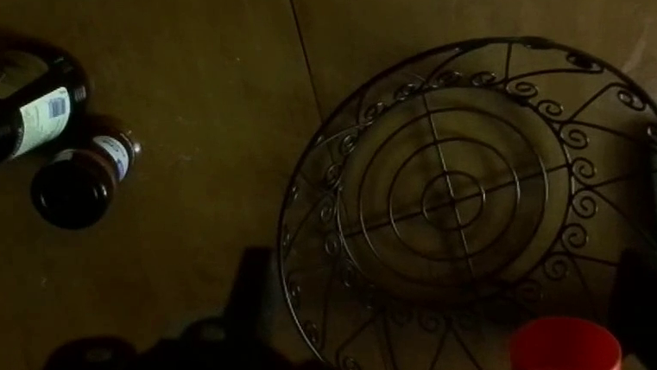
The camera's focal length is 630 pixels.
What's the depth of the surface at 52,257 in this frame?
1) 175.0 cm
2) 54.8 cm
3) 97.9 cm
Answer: 2) 54.8 cm
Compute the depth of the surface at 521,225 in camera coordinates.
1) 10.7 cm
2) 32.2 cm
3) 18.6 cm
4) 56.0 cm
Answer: 4) 56.0 cm
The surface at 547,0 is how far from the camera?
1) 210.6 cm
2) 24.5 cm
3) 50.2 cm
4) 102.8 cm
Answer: 3) 50.2 cm
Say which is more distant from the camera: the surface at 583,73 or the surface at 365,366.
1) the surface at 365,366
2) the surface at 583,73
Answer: 1) the surface at 365,366
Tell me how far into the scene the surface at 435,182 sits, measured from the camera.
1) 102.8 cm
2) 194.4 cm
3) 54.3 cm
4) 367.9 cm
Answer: 3) 54.3 cm
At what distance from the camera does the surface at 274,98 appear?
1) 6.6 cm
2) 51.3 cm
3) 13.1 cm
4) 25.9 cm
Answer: 2) 51.3 cm
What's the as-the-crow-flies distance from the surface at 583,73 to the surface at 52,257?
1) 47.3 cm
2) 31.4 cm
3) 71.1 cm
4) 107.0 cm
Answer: 1) 47.3 cm
